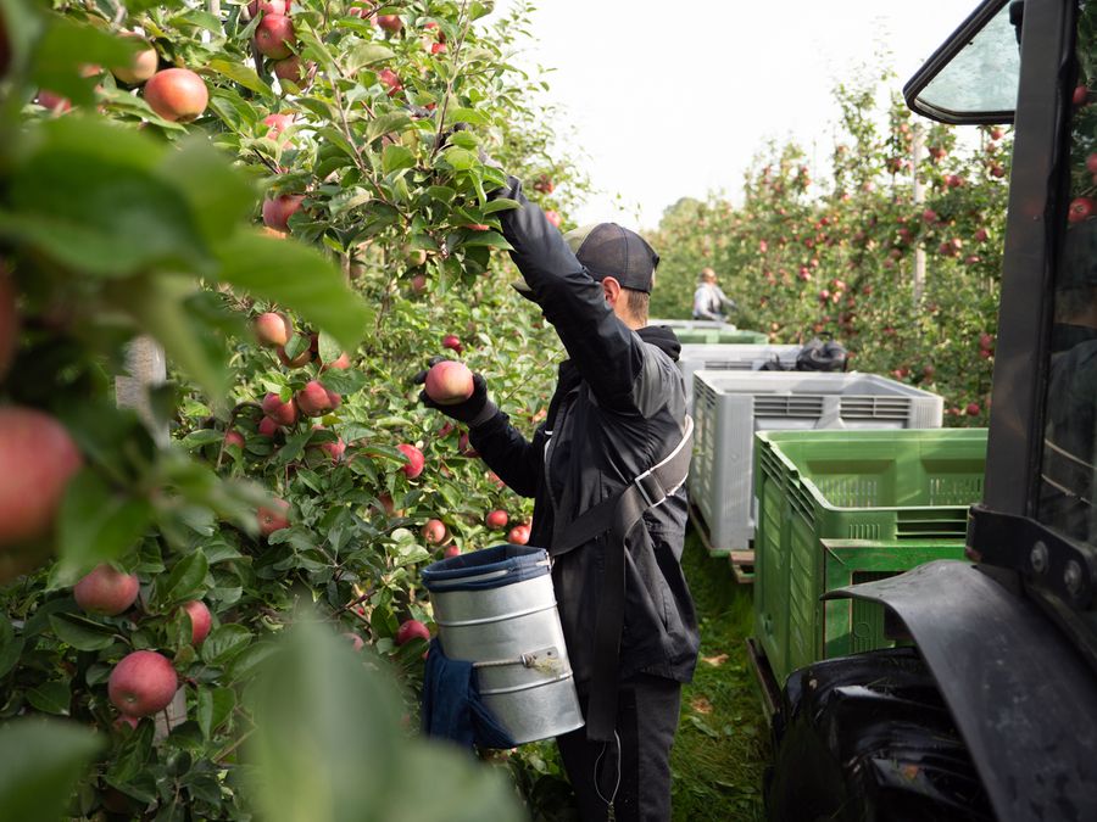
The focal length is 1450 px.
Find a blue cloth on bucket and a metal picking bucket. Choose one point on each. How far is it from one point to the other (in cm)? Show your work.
Blue cloth on bucket: at (457, 704), depth ≈ 281.4 cm
Metal picking bucket: at (508, 637), depth ≈ 288.1 cm
Offset in the image plane ≈ 15.4 cm
Depth offset = 288.1 − 281.4 = 6.7 cm
Straight-line distance = √(offset in the image plane² + depth offset²) = √(15.4² + 6.7²) = 16.8 cm
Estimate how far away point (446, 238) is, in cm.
274.2
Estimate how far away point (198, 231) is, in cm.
140.5
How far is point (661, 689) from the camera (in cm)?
319.3
